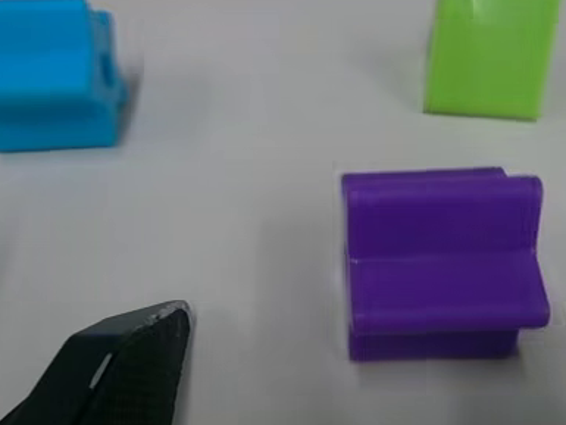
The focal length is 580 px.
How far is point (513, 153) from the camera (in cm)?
13.2
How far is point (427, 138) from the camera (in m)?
0.134
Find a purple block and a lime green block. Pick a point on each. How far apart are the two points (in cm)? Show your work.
Purple block: at (441, 262), depth: about 9.0 cm
Lime green block: at (497, 19), depth: about 12.3 cm
Difference in the image plane: about 5.6 cm
Depth difference = 12.3 - 9.0 = 3.3 cm
Distance = sqrt(difference in the image plane^2 + depth difference^2) = sqrt(5.6^2 + 3.3^2) = 6.5 cm
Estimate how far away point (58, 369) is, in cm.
6.9
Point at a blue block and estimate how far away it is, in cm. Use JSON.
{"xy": [36, 71], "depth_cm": 11.7}
